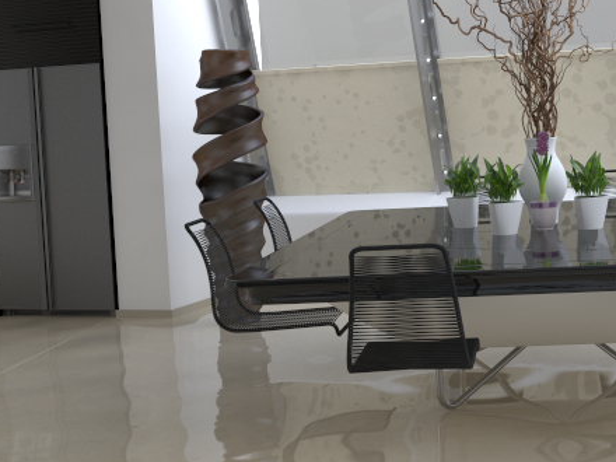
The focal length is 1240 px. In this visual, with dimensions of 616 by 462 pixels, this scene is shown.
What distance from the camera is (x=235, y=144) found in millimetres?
8187

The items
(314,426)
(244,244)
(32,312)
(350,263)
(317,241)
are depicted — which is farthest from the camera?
(32,312)

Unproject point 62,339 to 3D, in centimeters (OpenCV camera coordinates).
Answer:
(-156, 69, 832)

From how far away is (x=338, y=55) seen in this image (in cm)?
946

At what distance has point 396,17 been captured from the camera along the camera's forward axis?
9.15 m

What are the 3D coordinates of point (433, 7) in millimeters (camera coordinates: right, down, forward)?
(914, -1638, 9002)

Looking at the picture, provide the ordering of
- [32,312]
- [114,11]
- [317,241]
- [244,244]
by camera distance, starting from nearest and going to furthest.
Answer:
[317,241] → [244,244] → [114,11] → [32,312]

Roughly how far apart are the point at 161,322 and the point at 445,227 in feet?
9.93

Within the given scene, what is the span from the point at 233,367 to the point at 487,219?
1633 mm

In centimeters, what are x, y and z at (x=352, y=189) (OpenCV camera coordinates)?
(35, -33, 979)

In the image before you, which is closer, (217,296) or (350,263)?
(350,263)

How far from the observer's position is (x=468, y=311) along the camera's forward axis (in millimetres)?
5068

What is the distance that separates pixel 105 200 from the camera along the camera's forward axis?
899 cm

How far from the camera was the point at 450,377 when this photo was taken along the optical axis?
6.32 meters

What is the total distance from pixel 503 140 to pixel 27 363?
3715 mm

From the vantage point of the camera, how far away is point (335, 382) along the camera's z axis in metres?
6.40

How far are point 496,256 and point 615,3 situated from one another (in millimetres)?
4124

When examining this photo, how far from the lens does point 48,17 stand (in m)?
9.05

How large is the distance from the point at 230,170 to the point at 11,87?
1.82 m

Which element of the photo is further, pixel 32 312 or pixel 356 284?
pixel 32 312

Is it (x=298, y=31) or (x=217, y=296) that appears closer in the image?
(x=217, y=296)

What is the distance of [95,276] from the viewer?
9.09m

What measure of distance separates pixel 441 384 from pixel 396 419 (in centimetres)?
25
